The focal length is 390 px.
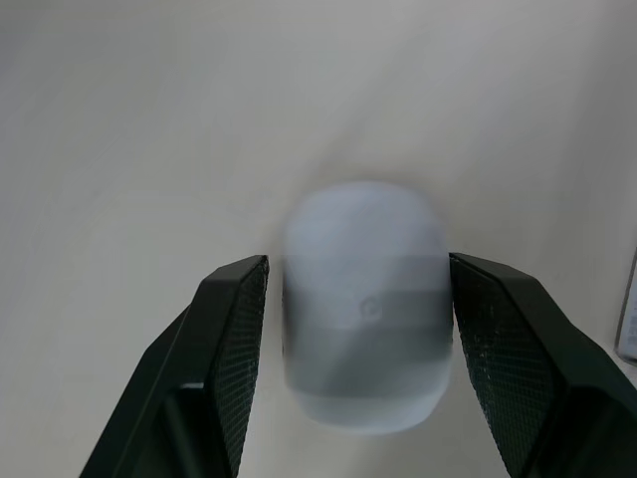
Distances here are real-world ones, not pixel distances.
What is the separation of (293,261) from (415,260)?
2.8 cm

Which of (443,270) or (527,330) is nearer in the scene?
(527,330)

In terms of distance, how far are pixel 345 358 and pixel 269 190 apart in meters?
0.05

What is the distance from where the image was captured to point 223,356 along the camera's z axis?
6.2cm

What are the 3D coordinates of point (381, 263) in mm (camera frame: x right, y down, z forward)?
(13, 5, 85)

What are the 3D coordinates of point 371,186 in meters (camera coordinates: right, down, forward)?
(0.012, -0.013, 0.092)

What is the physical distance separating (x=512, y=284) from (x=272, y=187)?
69mm

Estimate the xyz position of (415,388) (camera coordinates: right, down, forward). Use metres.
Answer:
(0.021, 0.034, 0.087)

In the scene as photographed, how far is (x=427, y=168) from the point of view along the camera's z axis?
0.11 m

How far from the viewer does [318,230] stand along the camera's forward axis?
8.9cm

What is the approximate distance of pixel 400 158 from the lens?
4.34 inches

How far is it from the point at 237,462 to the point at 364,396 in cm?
3.0

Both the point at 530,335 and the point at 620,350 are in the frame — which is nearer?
the point at 530,335

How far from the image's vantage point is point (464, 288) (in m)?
0.09

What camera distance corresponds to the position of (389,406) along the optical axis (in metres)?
0.09

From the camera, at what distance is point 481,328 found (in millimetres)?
80

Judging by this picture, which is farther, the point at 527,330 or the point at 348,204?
the point at 348,204

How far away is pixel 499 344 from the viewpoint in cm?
7.2

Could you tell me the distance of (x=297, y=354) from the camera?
89mm

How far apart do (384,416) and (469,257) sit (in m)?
0.04
